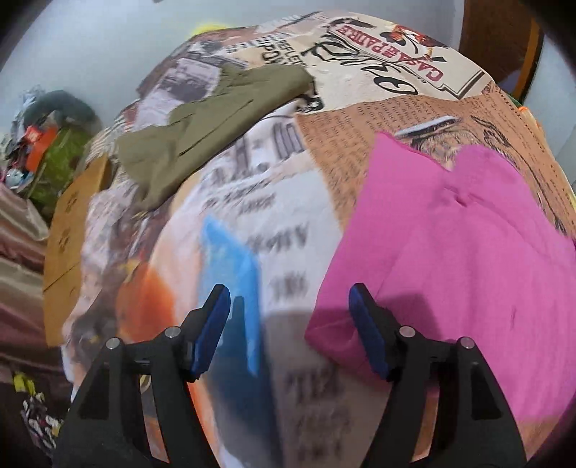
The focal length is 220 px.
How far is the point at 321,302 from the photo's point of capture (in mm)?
120

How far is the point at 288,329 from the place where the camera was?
0.379 ft

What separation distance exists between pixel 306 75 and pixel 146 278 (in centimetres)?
28.5

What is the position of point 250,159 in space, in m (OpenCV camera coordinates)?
(-0.040, -0.075, 0.217)

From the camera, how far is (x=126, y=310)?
0.179 m

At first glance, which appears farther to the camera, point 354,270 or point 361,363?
point 354,270

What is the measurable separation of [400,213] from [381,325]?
0.084 m

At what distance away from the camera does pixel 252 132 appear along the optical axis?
220 millimetres

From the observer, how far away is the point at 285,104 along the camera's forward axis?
230 mm

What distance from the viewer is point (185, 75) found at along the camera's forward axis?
381 millimetres

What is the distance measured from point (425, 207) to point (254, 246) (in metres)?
0.122

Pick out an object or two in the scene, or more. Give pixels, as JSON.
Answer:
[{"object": "folded pink pants", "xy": [468, 252]}]

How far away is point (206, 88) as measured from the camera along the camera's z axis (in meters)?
0.376

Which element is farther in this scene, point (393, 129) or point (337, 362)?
point (393, 129)

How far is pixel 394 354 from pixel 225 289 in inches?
3.37

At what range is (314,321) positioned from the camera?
0.373 feet

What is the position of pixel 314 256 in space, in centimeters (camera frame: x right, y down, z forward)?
(1.6, 1.6, 14.2)

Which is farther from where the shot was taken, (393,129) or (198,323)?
(393,129)
